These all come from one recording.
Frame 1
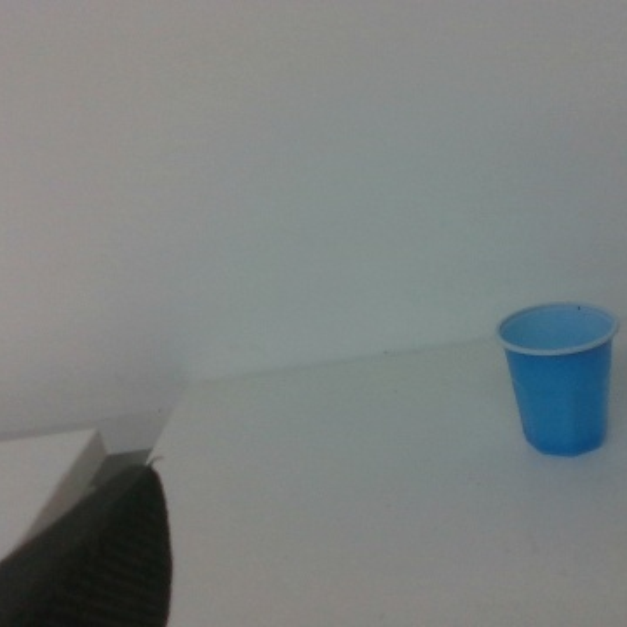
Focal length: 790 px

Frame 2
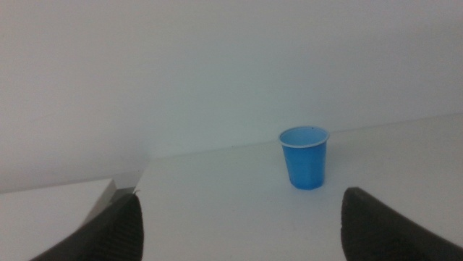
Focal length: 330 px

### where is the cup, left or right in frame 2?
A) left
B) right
B

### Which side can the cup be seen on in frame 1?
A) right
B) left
A

